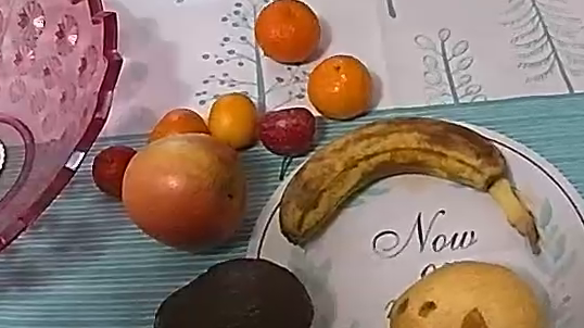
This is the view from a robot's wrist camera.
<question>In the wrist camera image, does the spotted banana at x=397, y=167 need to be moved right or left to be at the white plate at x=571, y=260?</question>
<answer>Right</answer>
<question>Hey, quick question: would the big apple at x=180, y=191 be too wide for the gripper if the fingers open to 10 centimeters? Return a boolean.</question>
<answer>False</answer>
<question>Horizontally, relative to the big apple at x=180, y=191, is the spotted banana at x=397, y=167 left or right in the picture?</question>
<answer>Right</answer>
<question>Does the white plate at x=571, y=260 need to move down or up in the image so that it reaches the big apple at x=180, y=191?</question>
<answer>Up</answer>
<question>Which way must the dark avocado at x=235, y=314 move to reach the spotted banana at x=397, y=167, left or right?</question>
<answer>Right</answer>
